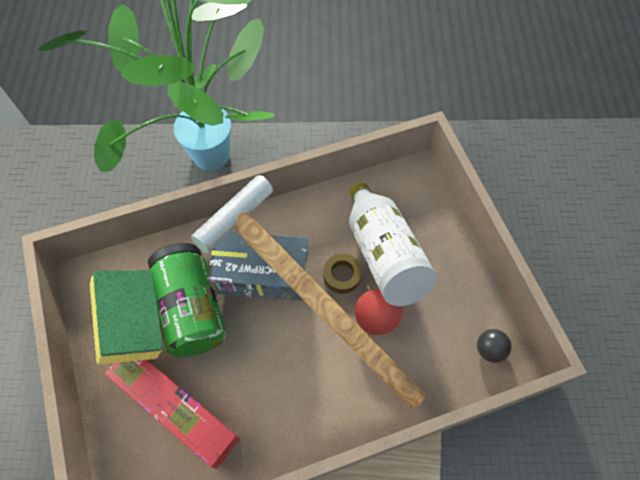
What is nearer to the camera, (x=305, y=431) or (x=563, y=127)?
(x=305, y=431)

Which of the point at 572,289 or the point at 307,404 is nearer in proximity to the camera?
the point at 307,404

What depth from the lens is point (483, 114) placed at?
5.853 feet

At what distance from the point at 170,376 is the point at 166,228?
214mm

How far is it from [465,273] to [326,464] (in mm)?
327

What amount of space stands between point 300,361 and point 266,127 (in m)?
0.382

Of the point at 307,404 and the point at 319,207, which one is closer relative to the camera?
the point at 307,404

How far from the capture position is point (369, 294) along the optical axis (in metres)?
0.716

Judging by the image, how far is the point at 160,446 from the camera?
690 millimetres

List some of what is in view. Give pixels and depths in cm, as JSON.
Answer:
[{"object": "box", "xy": [175, 410], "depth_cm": 67.0}, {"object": "hammer", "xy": [301, 283], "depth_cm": 65.9}]

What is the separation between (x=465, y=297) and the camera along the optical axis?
77.0cm

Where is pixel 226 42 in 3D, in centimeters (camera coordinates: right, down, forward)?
(-31.9, -67.4, 192.2)

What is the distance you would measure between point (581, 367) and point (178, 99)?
581 mm

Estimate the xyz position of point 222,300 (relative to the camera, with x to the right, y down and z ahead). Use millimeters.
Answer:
(-133, 83, 771)

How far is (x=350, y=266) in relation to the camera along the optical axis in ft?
2.565

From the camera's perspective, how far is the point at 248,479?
67.4 centimetres

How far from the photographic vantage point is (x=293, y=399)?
71.3 centimetres

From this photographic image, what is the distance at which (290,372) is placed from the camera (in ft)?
2.388
